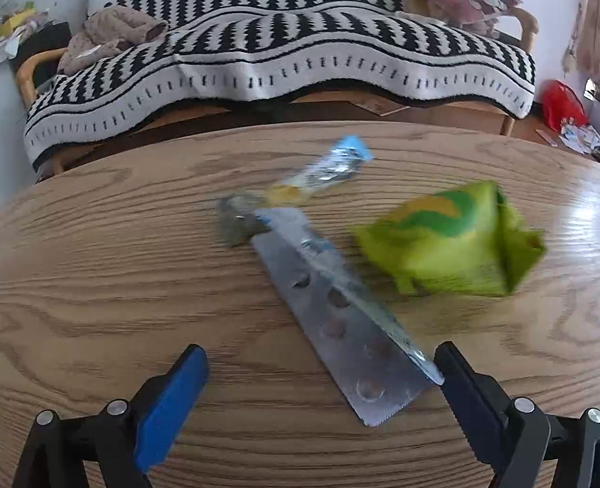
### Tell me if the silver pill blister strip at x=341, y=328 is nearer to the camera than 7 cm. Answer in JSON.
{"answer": false}

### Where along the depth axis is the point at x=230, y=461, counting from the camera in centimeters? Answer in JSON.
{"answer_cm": 8.9}

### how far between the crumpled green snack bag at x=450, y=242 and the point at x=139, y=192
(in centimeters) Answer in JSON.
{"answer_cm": 21.1}

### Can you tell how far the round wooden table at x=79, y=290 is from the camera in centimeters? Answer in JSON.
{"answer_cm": 14.5}

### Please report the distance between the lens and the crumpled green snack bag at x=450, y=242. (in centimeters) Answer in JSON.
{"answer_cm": 8.8}

